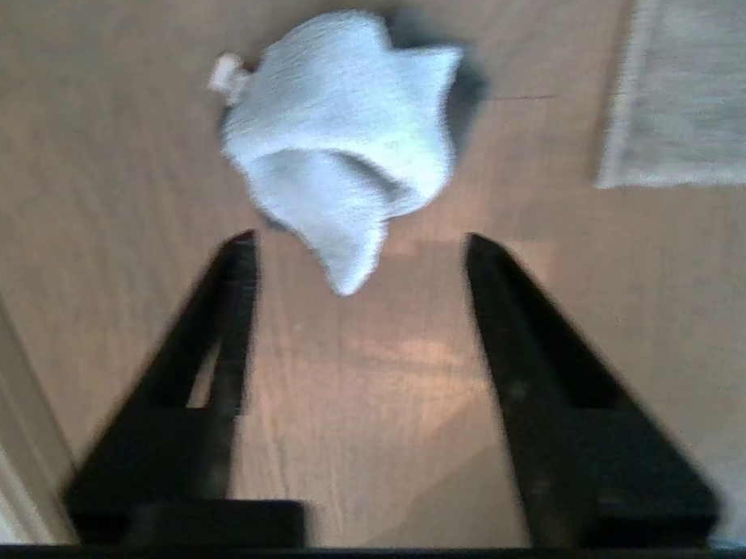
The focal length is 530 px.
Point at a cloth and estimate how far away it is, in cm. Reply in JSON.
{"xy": [341, 140], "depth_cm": 22.5}
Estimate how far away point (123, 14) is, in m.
0.269
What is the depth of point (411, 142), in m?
0.235
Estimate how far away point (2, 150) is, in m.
0.310
